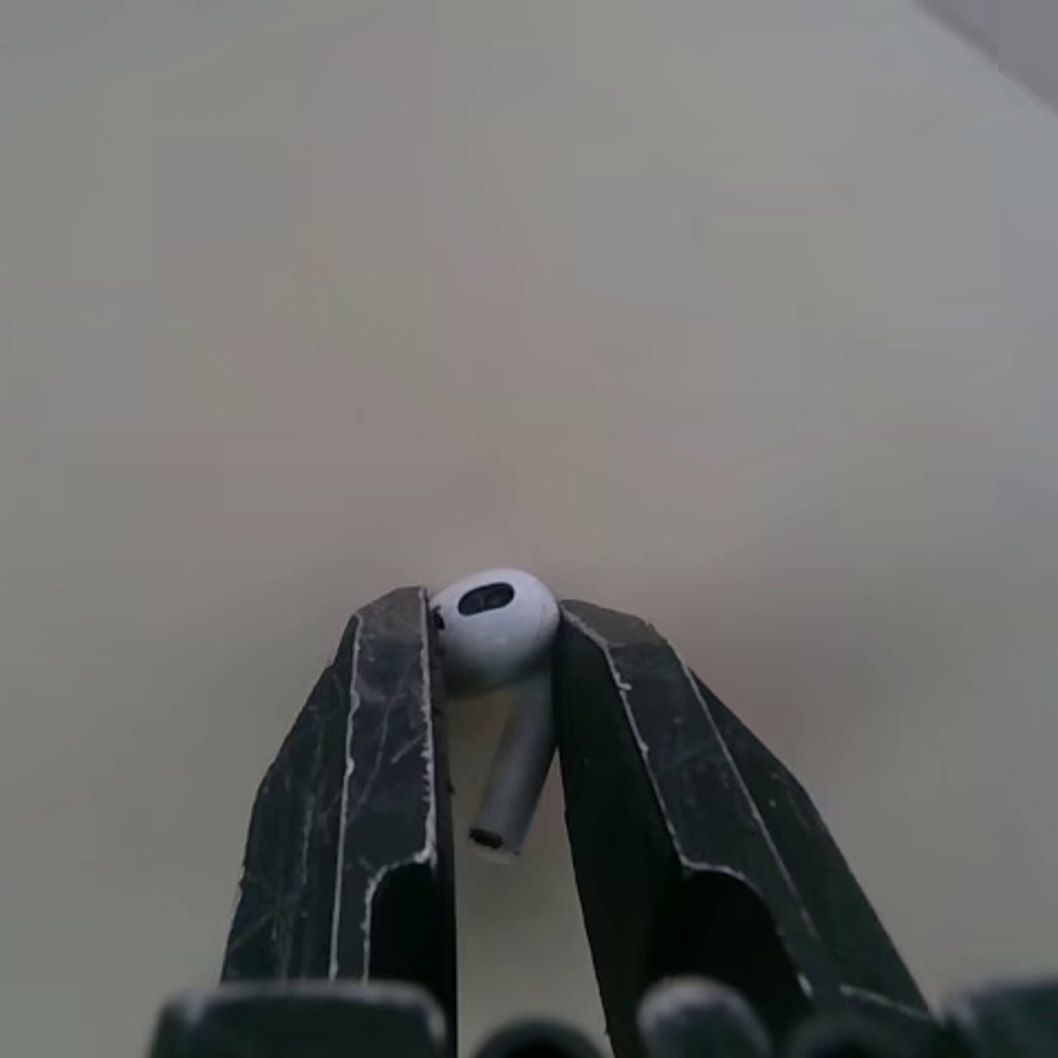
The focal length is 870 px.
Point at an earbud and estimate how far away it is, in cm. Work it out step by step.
Position in the image: (494, 618)
Edges: (489, 572), (530, 822)
Span in the image = sqrt((530 - 489)**2 + (822 - 572)**2) = 253 px
Physical span ~ 2.7 cm
Distance from the camera = focal length * physical span / span in the image = 870 * 2.7 / 253 = 9.3 cm
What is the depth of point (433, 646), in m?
0.081
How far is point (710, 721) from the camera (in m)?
0.071
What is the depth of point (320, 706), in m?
0.071
